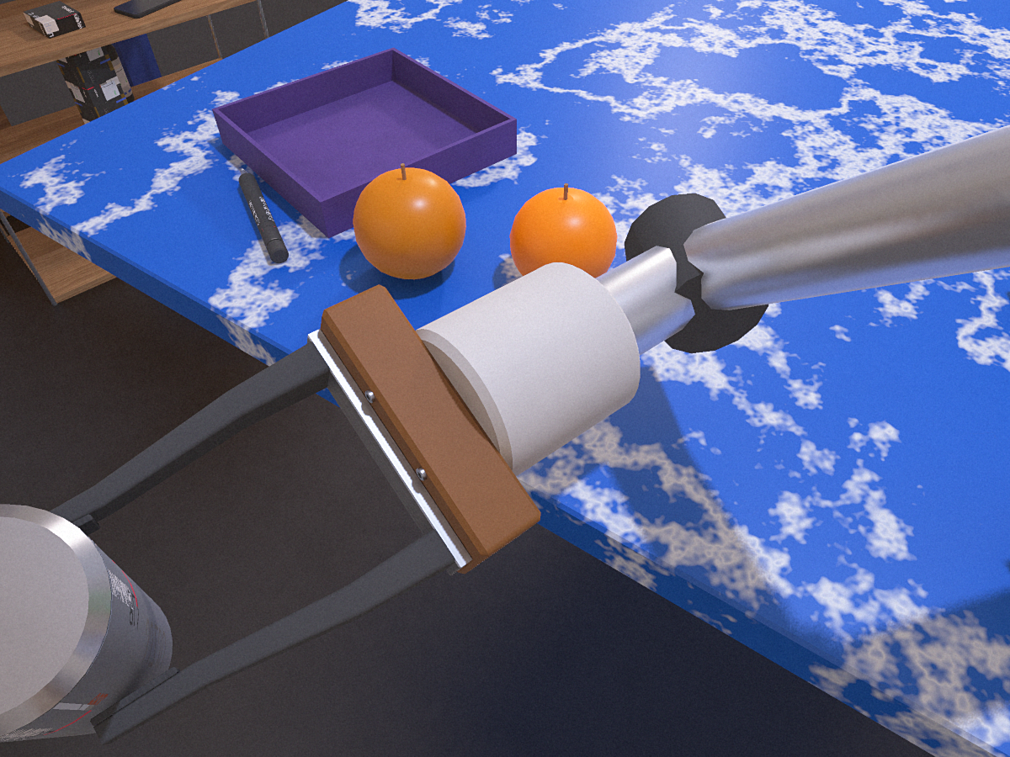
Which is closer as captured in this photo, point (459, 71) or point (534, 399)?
point (534, 399)

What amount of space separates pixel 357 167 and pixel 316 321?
0.574ft

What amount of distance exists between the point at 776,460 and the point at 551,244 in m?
0.176

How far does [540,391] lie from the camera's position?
0.272 m

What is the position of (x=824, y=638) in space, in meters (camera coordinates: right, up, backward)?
(0.140, -0.114, -0.328)

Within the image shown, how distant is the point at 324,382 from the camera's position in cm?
28.4

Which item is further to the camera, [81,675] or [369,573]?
[369,573]

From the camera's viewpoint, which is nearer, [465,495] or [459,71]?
[465,495]

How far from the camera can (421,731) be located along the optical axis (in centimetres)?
100.0

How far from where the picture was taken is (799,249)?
0.881 ft

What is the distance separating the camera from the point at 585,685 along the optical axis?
3.409 ft

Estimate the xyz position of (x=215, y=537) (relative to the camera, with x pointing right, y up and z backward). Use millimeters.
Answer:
(-467, -256, -1207)

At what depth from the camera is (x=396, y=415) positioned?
265 mm

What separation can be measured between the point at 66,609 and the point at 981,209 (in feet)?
0.840

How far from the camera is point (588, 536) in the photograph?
1.242 ft

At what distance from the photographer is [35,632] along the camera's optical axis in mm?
170

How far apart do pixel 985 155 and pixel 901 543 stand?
216 mm

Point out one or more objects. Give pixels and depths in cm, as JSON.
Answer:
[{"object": "tray", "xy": [362, 133], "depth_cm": 62.6}, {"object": "marker", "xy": [263, 218], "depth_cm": 52.8}]
